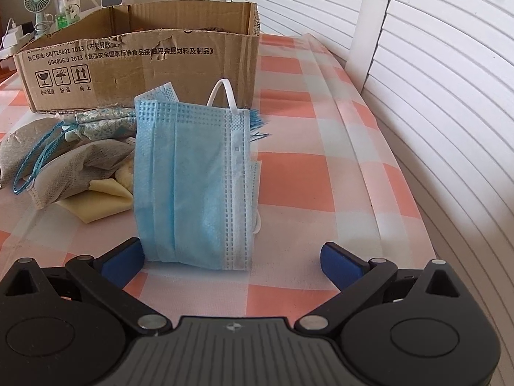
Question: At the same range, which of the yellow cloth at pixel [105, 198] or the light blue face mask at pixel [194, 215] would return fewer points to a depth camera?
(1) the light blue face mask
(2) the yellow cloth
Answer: (2)

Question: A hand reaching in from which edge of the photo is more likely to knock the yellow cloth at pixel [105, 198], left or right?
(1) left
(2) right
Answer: (1)

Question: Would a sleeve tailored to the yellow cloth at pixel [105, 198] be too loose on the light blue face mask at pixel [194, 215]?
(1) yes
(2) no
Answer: (2)

